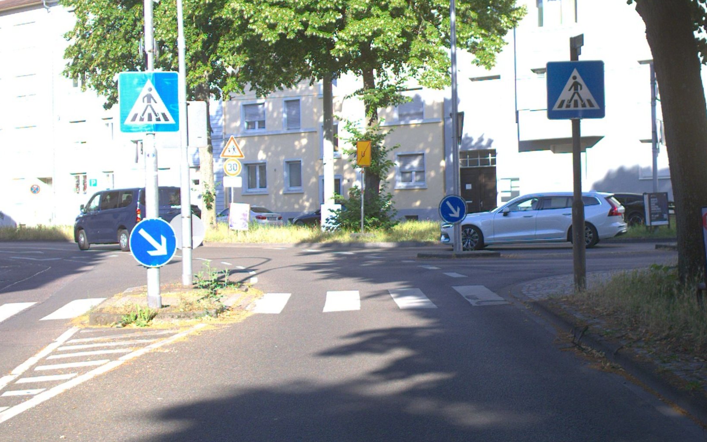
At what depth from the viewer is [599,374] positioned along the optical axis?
12496mm

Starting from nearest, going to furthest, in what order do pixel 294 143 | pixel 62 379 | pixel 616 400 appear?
1. pixel 616 400
2. pixel 62 379
3. pixel 294 143

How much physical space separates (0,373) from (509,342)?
16.9 feet

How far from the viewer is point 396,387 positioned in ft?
38.6

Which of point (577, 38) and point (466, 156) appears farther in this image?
point (466, 156)

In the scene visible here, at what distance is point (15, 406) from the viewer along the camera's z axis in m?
10.8

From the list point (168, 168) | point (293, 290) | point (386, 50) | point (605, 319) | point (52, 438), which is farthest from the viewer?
point (168, 168)

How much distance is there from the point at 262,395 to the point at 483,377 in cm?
198

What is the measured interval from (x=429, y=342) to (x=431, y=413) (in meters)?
4.70

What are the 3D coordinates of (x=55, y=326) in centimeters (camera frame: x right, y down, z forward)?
(-358, 125, 1784)

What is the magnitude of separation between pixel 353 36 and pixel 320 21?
3.61 feet

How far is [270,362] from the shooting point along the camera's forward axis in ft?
44.2

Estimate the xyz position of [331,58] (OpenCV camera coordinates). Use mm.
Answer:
(-706, -5062, 46757)

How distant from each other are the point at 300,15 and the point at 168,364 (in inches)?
1196

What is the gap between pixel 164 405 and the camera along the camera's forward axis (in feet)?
35.9

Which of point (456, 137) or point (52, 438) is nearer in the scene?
point (52, 438)

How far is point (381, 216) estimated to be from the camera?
45.3 meters

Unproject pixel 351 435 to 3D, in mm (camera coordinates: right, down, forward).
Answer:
(-11, 1359, 9481)

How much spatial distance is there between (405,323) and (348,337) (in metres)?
1.74

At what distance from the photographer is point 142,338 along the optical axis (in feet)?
51.1

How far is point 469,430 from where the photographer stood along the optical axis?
9742mm

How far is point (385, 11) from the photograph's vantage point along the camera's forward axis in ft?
144

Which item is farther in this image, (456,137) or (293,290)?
(456,137)
